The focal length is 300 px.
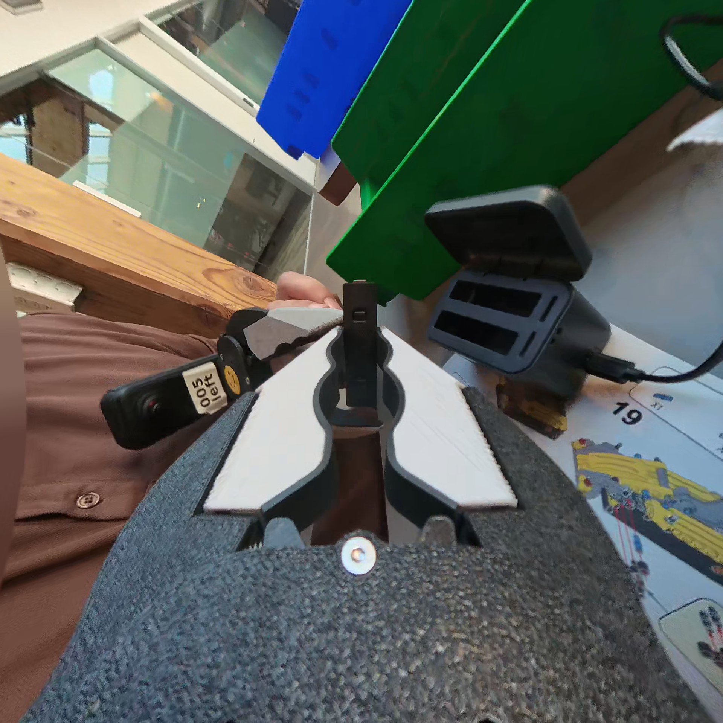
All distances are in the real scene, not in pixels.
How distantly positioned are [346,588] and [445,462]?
0.117 feet

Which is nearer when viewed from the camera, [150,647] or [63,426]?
[150,647]

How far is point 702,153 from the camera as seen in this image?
0.147 meters

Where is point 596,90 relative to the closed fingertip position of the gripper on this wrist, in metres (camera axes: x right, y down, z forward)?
(0.121, -0.125, 0.004)

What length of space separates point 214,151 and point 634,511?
4280 millimetres

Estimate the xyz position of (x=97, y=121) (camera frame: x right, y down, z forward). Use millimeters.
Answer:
(-2271, -2070, 2612)

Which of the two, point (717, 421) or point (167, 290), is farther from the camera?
point (167, 290)

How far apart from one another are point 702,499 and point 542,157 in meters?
0.187

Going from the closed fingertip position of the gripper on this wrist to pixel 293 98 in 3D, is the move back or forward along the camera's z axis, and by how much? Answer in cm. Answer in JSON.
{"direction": "forward", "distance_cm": 26.9}

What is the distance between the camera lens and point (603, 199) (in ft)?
0.586

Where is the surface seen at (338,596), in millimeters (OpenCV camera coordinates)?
(-4, 36, 47)

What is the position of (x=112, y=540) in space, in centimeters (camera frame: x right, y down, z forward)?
(-16.9, 12.1, 20.5)

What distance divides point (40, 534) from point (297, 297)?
22.2cm

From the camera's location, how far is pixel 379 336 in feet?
0.416

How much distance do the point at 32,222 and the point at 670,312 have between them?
0.828m

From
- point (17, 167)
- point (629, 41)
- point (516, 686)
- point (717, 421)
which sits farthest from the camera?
point (17, 167)

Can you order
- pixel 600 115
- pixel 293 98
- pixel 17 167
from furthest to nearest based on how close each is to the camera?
pixel 17 167, pixel 293 98, pixel 600 115

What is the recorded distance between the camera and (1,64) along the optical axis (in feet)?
6.994

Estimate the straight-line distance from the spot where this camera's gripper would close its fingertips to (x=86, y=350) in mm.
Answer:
306

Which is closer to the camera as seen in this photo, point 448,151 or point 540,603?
point 540,603

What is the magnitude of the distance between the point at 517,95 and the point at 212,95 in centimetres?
520.6

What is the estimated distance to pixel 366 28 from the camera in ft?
1.203

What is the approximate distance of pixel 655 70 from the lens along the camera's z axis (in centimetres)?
15.2

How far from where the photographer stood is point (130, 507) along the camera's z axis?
221 mm

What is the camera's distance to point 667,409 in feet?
0.404

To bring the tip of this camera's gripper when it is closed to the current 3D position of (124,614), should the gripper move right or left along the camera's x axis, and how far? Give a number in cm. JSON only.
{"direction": "left", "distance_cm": 3.7}

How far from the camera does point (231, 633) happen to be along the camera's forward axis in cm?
4.3
